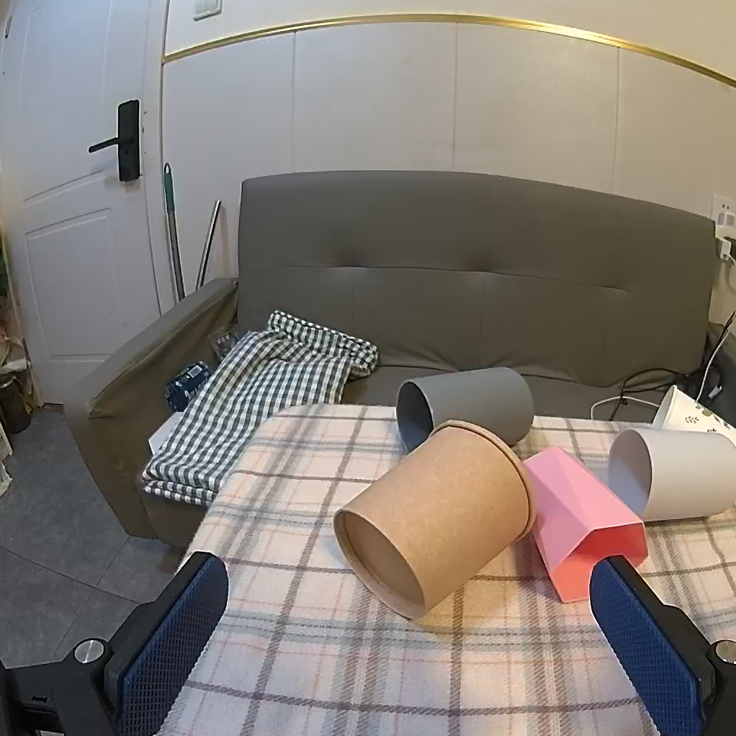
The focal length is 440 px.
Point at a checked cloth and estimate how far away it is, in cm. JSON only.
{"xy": [266, 393], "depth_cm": 77.9}
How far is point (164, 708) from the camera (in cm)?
6.6
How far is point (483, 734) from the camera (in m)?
0.179
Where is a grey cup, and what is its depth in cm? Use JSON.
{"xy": [467, 404], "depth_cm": 33.9}
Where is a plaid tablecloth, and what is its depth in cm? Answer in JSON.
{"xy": [395, 696], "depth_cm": 19.8}
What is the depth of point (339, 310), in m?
0.980
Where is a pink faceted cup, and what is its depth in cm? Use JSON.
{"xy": [582, 523], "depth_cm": 22.7}
